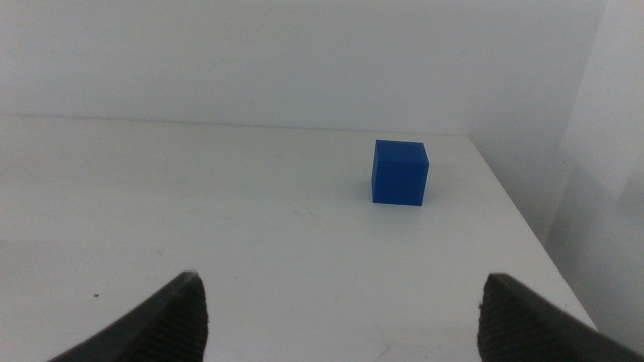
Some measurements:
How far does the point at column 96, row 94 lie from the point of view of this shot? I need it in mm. 637mm
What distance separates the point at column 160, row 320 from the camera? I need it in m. 0.089m
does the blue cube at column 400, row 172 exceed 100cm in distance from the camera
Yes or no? no
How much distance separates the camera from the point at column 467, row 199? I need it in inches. 19.2in
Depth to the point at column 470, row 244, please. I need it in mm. 412mm
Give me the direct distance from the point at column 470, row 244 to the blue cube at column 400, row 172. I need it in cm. 9.4cm
